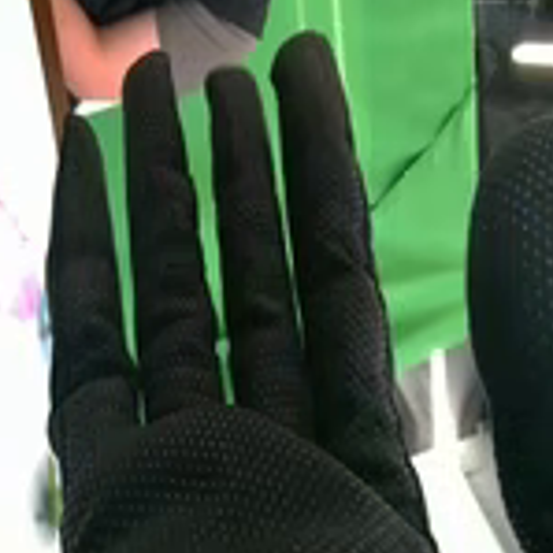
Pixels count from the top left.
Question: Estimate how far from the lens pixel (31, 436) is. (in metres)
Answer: 0.324 metres

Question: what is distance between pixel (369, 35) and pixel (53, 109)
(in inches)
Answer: 47.2 inches

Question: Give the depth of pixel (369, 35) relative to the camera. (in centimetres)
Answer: 142.4 centimetres

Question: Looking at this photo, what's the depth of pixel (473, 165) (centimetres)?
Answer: 151.3 centimetres

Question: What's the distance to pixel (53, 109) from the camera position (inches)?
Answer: 16.5 inches

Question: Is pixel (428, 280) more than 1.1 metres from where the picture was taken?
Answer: yes

